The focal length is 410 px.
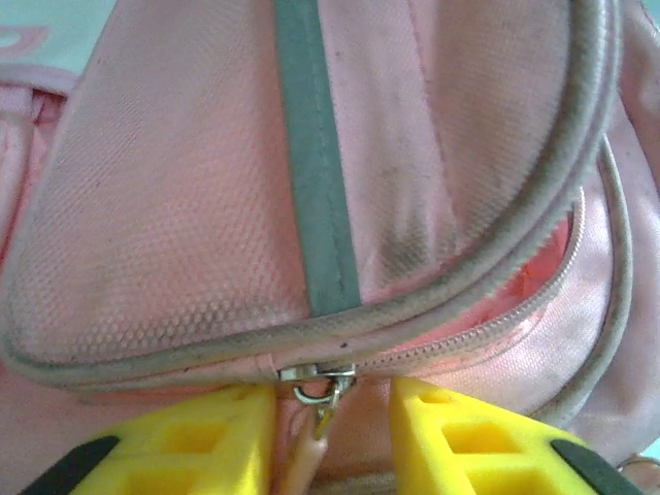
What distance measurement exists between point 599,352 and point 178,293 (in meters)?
0.106

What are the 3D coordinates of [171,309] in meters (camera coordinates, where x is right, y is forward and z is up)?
(-0.029, 0.076, -0.011)

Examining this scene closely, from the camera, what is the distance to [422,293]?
0.070 meters

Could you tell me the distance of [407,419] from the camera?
0.243ft

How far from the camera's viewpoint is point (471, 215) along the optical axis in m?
0.073

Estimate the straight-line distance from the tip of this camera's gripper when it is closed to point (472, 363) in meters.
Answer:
0.033

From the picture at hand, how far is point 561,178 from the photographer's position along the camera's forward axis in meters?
0.071

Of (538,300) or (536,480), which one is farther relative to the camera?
(538,300)

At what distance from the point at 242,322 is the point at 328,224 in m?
0.023

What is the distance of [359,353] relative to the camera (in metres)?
0.072

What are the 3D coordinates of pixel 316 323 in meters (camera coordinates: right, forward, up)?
(-0.002, 0.069, -0.012)

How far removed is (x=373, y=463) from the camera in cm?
8.9

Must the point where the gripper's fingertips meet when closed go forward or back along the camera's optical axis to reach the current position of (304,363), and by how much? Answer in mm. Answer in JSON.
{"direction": "back", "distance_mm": 21}

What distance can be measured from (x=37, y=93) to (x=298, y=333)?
0.148 m

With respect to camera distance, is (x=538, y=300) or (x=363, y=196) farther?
(x=538, y=300)

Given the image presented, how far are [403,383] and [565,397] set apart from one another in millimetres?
48

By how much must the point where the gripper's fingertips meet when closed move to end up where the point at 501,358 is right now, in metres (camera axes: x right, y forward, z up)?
(0.040, 0.003, 0.008)

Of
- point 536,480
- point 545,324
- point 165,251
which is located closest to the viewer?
point 536,480

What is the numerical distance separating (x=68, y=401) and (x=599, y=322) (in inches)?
5.33

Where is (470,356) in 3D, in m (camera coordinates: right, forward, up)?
(0.032, 0.092, -0.024)

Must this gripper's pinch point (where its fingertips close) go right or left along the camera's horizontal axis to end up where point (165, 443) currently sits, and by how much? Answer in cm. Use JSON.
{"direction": "left", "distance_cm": 2.8}

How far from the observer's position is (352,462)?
8.9cm

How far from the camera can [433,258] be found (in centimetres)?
7.2

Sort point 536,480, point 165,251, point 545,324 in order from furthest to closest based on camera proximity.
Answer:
point 545,324, point 165,251, point 536,480

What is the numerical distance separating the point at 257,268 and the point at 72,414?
0.059 meters

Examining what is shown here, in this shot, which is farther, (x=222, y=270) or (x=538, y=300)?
(x=538, y=300)

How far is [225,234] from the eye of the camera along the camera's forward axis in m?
0.077
